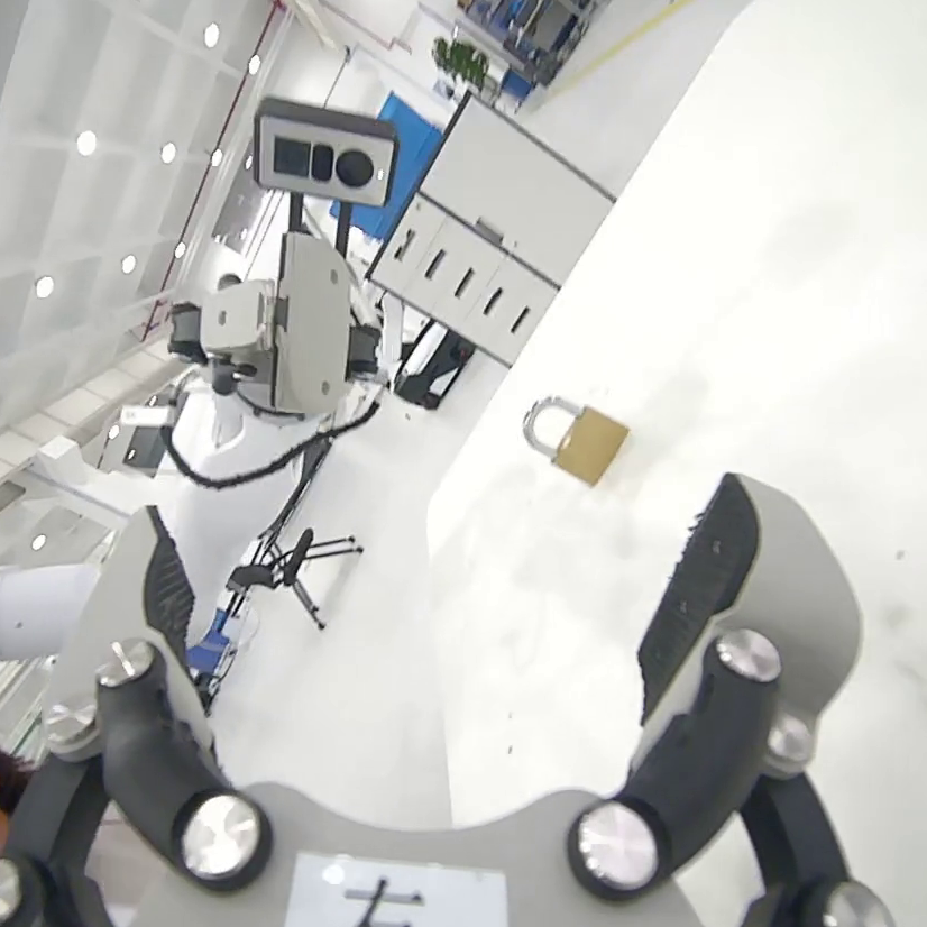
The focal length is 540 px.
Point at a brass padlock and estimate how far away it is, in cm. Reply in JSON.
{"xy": [594, 439], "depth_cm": 33.4}
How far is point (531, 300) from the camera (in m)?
1.851
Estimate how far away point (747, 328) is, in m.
0.270
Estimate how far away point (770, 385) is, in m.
0.239
